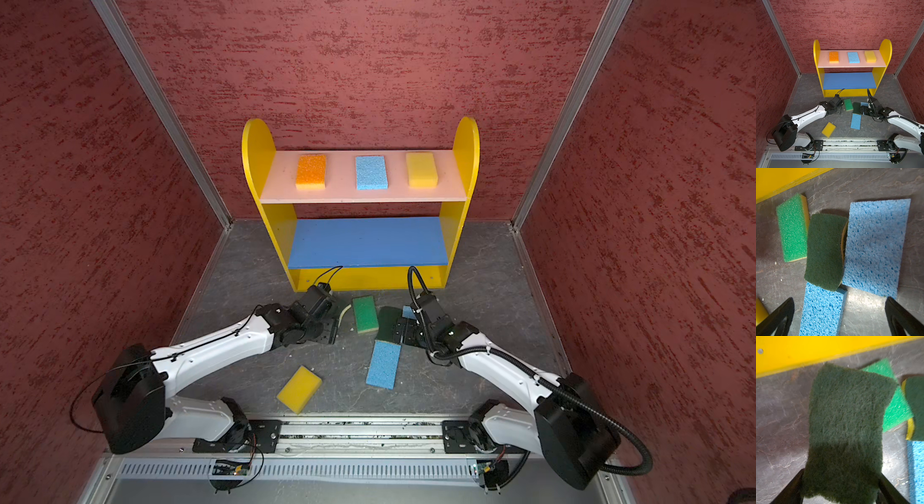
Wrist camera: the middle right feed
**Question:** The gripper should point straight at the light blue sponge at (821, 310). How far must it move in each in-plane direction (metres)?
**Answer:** left by 0.027; down by 0.075

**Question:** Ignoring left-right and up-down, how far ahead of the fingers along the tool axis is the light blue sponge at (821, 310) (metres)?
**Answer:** 0.041

